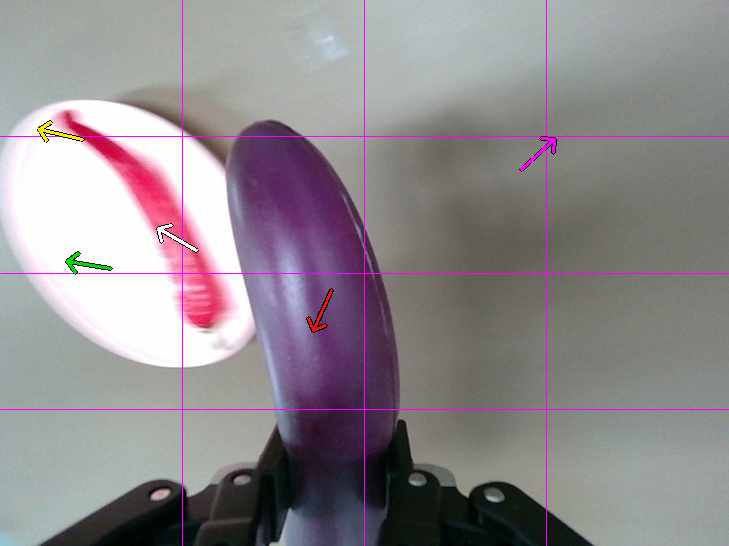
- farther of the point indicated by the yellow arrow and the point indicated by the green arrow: The point indicated by the green arrow
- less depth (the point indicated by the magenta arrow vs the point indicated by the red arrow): The point indicated by the red arrow
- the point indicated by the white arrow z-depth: 11.8 inches
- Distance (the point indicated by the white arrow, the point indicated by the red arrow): 9.1 inches
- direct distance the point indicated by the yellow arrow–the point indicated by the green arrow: 4.0 inches
